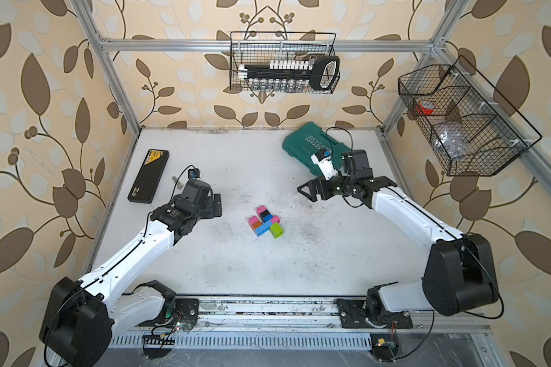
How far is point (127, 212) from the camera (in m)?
0.977
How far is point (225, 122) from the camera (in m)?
1.242
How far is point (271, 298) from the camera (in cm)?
78.7
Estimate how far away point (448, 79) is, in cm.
83.8
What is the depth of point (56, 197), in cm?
74.6
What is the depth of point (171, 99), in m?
1.130
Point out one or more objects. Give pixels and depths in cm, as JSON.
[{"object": "clear plastic bag", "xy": [450, 135], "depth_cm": 73.1}, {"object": "black socket holder tool", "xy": [321, 73], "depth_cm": 84.9}, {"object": "red tape roll", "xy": [426, 106], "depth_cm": 81.6}]
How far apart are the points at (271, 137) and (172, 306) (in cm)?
77.9
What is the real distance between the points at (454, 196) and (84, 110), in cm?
128.9
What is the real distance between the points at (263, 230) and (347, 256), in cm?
28.6
